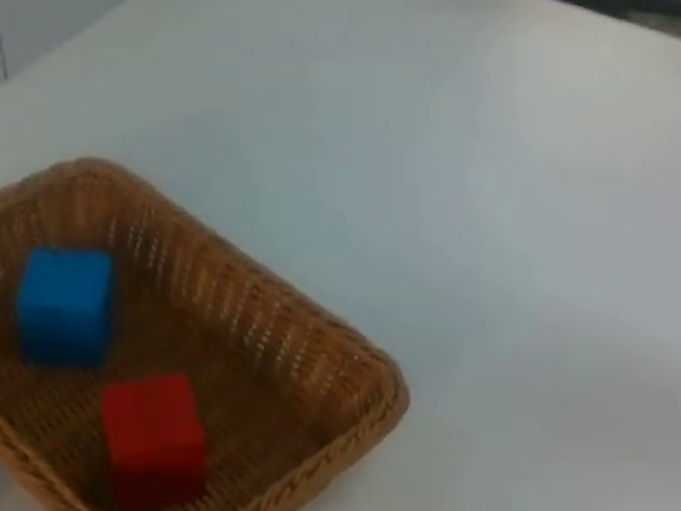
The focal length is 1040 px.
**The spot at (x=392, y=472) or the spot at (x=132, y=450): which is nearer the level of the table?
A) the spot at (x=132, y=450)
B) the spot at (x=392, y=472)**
B

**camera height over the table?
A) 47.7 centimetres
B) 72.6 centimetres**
A

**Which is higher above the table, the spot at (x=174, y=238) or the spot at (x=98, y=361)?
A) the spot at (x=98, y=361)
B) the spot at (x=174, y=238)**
B

